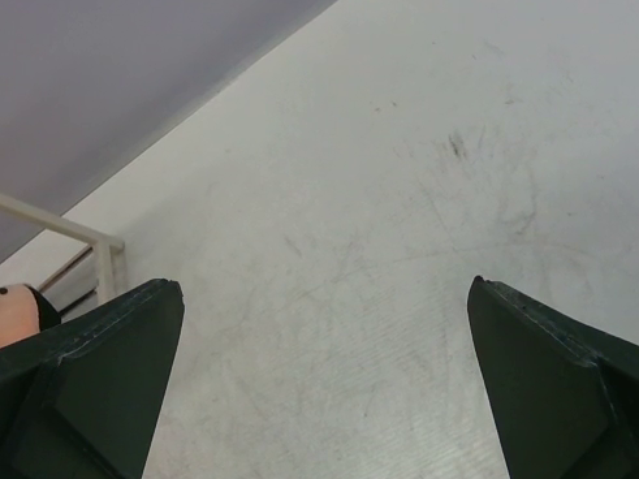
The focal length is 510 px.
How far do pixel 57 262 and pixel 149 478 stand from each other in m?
0.317

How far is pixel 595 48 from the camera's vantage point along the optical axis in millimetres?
379

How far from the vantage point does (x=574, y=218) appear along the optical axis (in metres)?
0.347

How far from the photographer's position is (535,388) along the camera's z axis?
0.342ft

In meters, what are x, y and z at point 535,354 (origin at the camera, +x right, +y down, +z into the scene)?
(0.044, 0.023, 0.103)

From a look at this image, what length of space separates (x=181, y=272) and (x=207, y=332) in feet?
0.260

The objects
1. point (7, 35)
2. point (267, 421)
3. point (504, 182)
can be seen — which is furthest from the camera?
point (7, 35)

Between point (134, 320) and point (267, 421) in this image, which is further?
point (267, 421)

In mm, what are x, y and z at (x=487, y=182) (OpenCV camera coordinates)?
(129, -43, 389)

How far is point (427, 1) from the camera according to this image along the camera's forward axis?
48.3 centimetres

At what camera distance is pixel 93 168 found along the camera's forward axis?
682mm

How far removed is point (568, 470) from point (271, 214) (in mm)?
419

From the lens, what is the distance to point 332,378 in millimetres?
403

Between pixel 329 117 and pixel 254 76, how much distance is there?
135 millimetres

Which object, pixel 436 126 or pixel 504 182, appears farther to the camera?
pixel 436 126

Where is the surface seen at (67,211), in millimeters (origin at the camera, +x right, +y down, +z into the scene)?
(-341, -38, 692)

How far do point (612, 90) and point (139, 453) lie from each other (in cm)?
38.4

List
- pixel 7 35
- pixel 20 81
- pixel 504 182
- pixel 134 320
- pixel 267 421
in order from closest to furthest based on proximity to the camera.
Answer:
pixel 134 320, pixel 504 182, pixel 267 421, pixel 7 35, pixel 20 81

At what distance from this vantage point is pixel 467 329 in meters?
0.360

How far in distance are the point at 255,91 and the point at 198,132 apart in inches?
3.37

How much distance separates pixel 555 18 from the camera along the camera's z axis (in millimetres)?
405

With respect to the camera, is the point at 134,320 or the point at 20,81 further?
the point at 20,81

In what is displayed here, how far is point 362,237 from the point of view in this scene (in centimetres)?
43.2
